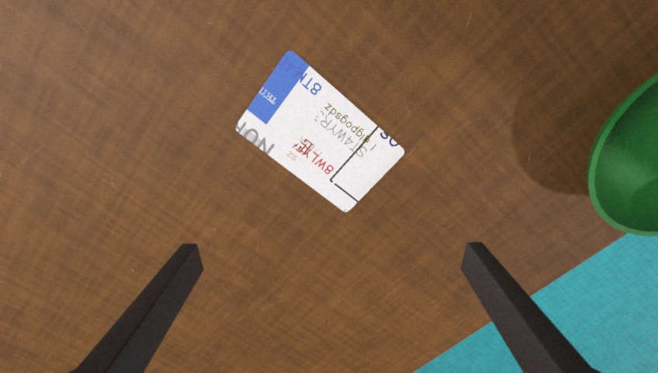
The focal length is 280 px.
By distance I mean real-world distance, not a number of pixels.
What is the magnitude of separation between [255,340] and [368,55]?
228mm

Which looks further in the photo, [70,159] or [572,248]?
[572,248]

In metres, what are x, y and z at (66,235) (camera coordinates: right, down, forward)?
(-0.181, 0.034, 0.191)

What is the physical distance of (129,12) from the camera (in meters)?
0.138

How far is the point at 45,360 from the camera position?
24.2cm

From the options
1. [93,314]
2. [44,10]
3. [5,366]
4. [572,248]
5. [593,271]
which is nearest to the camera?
[44,10]

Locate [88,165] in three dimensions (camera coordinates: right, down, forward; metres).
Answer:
(-0.148, -0.013, 0.170)

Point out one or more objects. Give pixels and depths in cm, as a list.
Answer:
- card [318,134]: 16.0 cm

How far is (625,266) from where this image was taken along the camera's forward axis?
3.982ft

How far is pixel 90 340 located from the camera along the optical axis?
0.232 metres

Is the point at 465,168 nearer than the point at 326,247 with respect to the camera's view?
Yes

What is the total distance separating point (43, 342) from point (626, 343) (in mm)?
2195

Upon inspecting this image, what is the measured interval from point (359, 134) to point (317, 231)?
71 mm

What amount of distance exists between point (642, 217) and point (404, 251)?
13.8cm

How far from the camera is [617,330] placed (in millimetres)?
1365

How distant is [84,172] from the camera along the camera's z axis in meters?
0.172

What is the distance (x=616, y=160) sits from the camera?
0.161m

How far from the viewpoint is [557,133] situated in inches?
6.26
